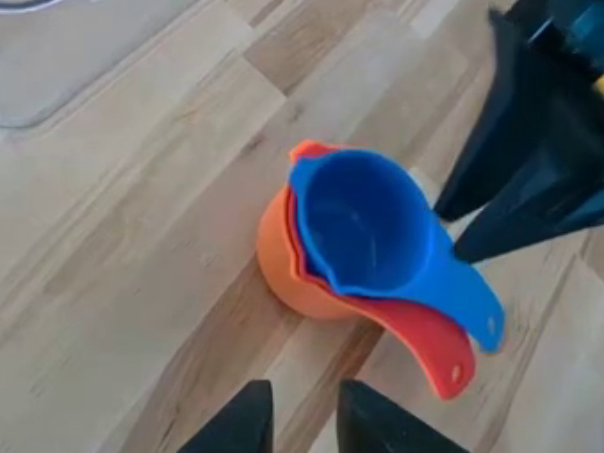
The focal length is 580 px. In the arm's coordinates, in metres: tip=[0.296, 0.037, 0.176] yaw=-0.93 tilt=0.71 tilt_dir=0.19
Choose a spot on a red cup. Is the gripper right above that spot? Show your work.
Red cup: pixel (439, 348)
Going straight down, the gripper lands at: (146, 448)
Gap right in the picture ≈ 0.132 m
Gap up in the picture ≈ 0.047 m
Picture right, in the arm's axes = (cos(yaw), sin(yaw)) = (cos(-0.93), sin(-0.93)) = (0.598, -0.802)
Picture up, in the arm's axes = (-sin(yaw), cos(yaw)) = (0.802, 0.598)
Move = gap right × picture right + gap up × picture up = 0.132 × (0.598, -0.802) + 0.047 × (0.802, 0.598) = (0.117, -0.078) m
Goal = tip + move = (0.296, 0.037) + (0.117, -0.078) = (0.413, -0.041) m
Length of the move = √(0.117² + (-0.078)²) = 0.141 m
Lined up (within 0.02 m)? 0.141 ≥ 0.02, so no
